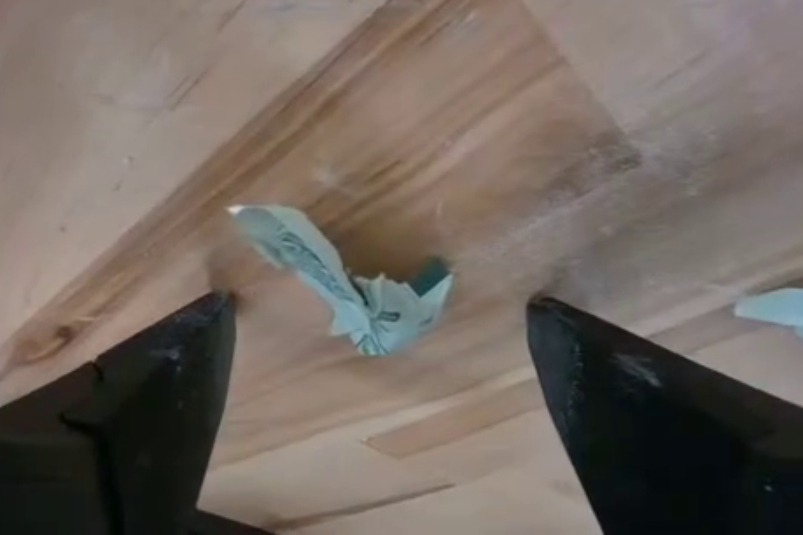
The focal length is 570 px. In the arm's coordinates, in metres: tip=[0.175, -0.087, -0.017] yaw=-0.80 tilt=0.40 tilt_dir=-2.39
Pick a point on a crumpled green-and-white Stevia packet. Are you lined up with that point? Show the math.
Crumpled green-and-white Stevia packet: pixel (347, 280)
Going straight down, the gripper lands at: (394, 323)
Gap right in the picture: about -0.009 m
Gap up in the picture: about 0.015 m
Picture right, in the arm's axes = (cos(yaw), sin(yaw)) = (cos(-0.80), sin(-0.80)) = (0.697, -0.717)
Picture up, in the arm's axes = (-sin(yaw), cos(yaw)) = (0.717, 0.697)
Move = gap right * picture right + gap up * picture up = -0.009 * (0.697, -0.717) + 0.015 * (0.717, 0.697) = (0.004, 0.017) m
Target = tip + move = (0.175, -0.087) + (0.004, 0.017) = (0.179, -0.070) m
Distance to move = sqrt(0.004^2 + 0.017^2) = 0.017 m
Lined up (within 0.02 m)? 0.017 < 0.02, so yes
